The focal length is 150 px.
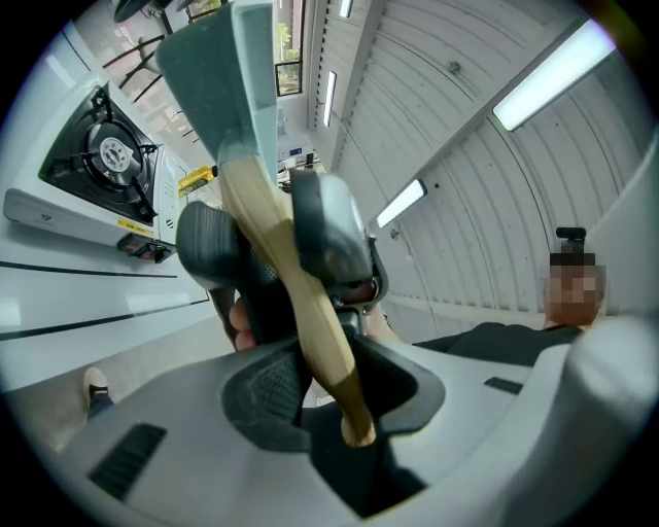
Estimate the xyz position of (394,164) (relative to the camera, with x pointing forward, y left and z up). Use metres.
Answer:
(2.146, -1.033, 1.585)

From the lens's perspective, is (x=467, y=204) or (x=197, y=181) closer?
(x=197, y=181)

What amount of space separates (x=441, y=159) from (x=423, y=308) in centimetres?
260.4

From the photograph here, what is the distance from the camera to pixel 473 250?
1.53m

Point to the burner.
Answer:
(109,154)

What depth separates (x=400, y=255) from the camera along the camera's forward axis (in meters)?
3.01

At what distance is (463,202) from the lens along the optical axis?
1421 mm

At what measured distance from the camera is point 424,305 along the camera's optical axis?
2731 mm

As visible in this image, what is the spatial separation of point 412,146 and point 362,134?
1258 millimetres

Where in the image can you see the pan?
(221, 83)

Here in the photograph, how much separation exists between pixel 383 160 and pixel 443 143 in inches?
54.26

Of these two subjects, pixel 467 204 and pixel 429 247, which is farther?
pixel 429 247

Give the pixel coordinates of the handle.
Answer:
(298, 309)

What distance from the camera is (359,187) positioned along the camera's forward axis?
3.36 meters

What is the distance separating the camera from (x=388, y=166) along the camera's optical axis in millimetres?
2297

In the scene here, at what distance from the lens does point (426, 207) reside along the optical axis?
6.480ft

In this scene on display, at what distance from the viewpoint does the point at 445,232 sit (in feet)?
6.03

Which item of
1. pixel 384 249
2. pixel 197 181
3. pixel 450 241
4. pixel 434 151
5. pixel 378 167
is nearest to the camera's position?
pixel 197 181

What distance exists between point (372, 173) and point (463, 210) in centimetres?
190.4

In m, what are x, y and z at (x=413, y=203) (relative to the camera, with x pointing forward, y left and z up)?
(1.775, -1.056, 0.760)
